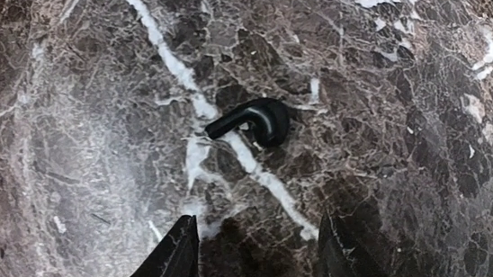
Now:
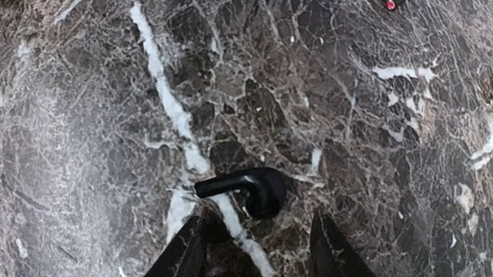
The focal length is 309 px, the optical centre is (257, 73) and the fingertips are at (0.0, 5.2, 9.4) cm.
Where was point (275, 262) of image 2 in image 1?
[294, 190]
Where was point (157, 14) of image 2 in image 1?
out of view
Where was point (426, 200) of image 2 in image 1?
[434, 113]
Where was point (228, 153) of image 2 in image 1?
[232, 96]
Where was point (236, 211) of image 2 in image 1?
[248, 147]
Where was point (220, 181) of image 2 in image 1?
[226, 118]
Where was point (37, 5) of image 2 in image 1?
[42, 12]
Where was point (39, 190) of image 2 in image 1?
[68, 166]
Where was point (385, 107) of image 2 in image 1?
[374, 32]
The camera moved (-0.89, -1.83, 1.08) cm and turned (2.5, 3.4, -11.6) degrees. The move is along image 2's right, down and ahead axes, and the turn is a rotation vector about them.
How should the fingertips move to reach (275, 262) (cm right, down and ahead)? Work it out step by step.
In image 1: (294, 190)
Lens distortion: too large to triangulate
Depth ≈ 9.7 cm
Right of the camera ≈ 0.6 cm
Down from the camera ≈ 6.8 cm
Offset = (right, down, depth) - fingertips = (0.6, 6.8, 9.7) - (0.0, 5.2, 9.4) = (0.6, 1.6, 0.3) cm
If I closed now, would that point be between the fingertips? maybe
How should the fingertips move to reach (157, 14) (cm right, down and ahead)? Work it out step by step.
In image 1: out of view, so can't triangulate
Depth ≈ 13.1 cm
Right of the camera ≈ -4.4 cm
Down from the camera ≈ -2.6 cm
Offset = (right, down, depth) - fingertips = (-4.4, -2.6, 13.1) - (0.0, 5.2, 9.4) = (-4.4, -7.8, 3.7) cm
If I closed now, would that point be between the fingertips? no
